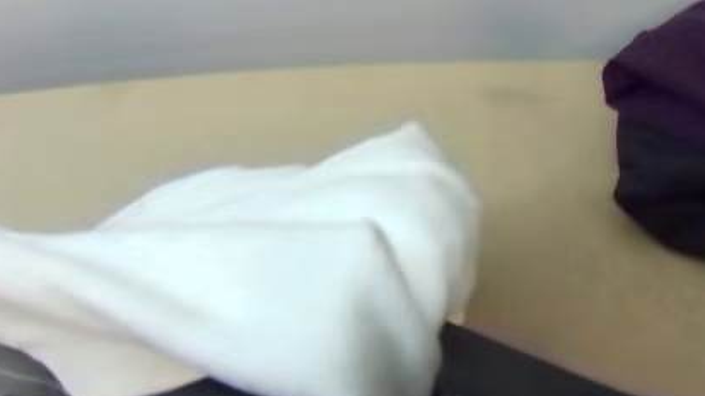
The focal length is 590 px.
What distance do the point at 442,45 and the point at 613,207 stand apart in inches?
10.94

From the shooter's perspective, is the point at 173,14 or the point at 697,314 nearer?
the point at 697,314

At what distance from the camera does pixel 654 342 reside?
222mm

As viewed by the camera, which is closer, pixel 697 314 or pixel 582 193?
pixel 697 314

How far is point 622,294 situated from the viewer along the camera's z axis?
0.24 meters

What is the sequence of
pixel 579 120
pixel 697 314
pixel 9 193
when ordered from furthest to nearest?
pixel 9 193 → pixel 579 120 → pixel 697 314

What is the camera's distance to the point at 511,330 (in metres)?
0.24

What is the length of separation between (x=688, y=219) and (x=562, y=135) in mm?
103

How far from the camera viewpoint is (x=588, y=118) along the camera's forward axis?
0.33m

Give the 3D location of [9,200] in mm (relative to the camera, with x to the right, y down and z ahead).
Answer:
(-236, 4, 353)

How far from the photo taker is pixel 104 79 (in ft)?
1.96

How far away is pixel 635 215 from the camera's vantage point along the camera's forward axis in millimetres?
245

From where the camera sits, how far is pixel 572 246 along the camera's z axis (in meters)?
0.27

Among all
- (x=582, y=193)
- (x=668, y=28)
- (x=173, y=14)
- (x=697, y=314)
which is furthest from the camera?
(x=173, y=14)

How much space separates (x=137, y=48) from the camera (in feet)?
1.85

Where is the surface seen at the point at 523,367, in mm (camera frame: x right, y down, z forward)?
(20, 21, 67)

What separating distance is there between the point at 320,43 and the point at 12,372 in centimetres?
39.1

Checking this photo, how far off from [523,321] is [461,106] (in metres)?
0.15

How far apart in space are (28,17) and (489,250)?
1.813ft

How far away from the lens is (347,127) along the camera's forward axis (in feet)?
1.15

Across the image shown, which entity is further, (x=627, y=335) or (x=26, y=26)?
(x=26, y=26)

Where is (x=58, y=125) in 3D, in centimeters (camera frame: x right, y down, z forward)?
(-22.5, -5.3, 40.6)

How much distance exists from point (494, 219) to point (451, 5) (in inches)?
10.39
